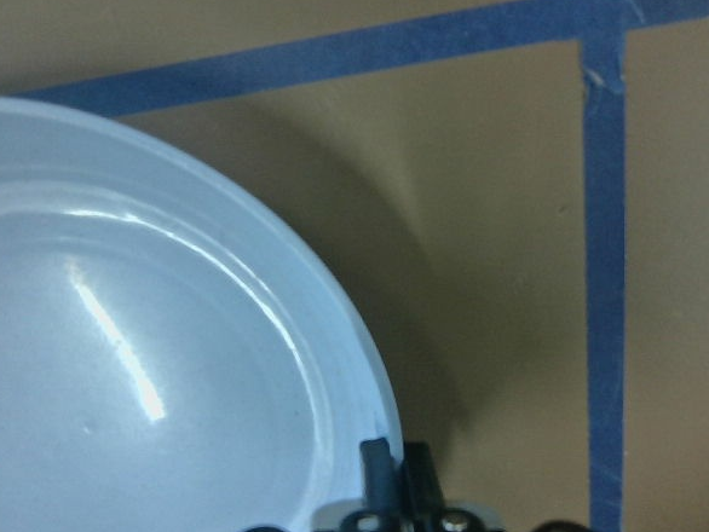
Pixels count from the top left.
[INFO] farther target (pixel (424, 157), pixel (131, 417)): pixel (131, 417)
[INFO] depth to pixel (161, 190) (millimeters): 147
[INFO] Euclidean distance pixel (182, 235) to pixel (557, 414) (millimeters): 118
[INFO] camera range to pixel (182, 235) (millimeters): 151
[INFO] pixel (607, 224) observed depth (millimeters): 143
